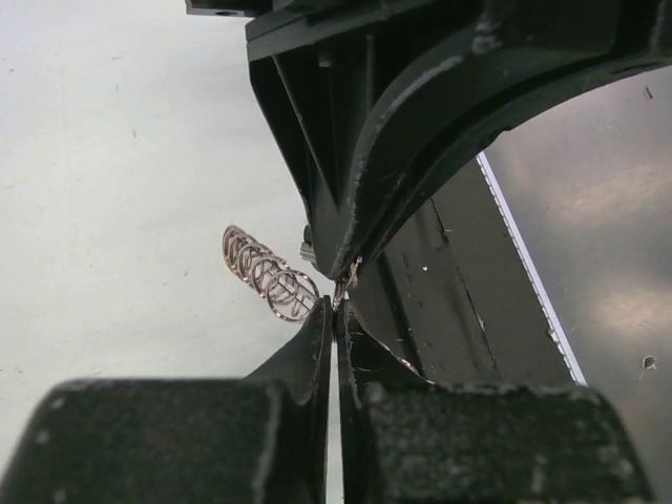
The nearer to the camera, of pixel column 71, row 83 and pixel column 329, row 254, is pixel column 329, row 254.
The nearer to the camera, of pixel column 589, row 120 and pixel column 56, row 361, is pixel column 56, row 361.
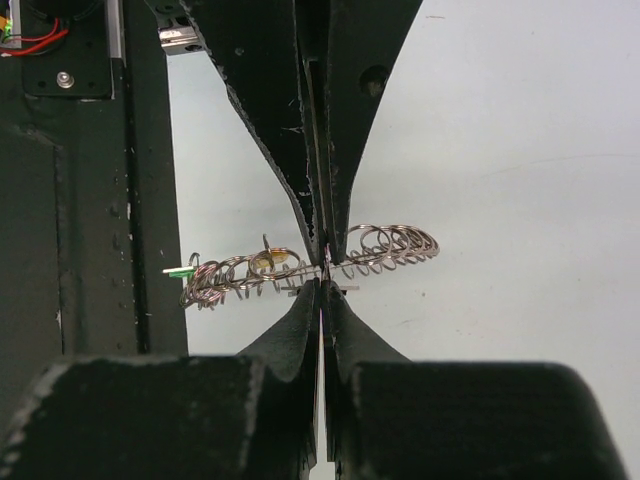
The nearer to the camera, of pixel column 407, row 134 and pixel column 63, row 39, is pixel column 63, row 39.
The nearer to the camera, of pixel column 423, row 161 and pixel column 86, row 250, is pixel column 86, row 250.
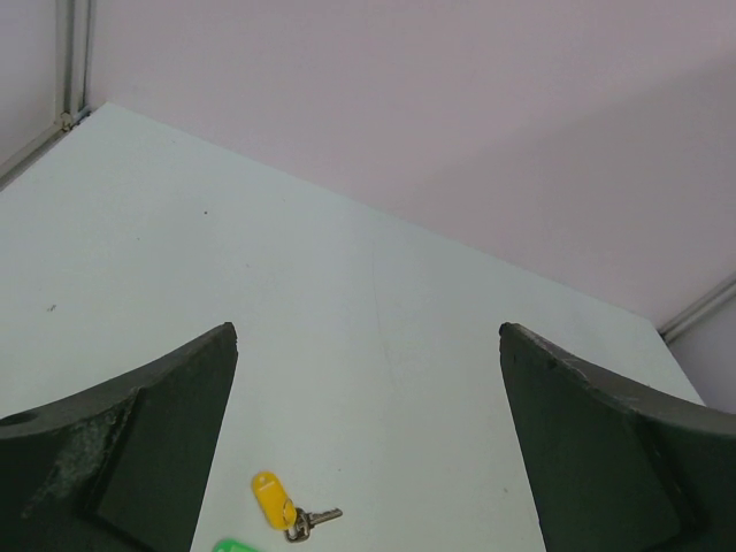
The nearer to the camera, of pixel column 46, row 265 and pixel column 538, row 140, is pixel column 46, row 265.
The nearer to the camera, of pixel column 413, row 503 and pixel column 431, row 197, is pixel column 413, row 503.
